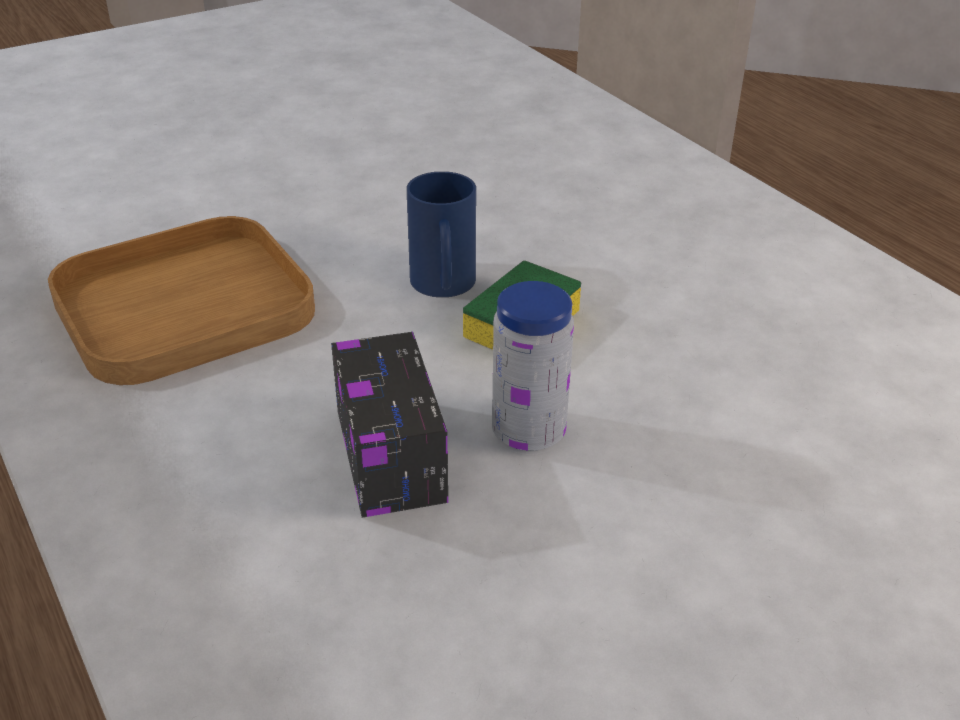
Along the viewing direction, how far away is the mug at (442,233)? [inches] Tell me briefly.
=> 40.2 inches or so.
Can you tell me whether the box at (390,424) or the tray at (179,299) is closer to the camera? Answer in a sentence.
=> That would be the box.
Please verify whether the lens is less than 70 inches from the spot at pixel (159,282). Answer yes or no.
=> Yes
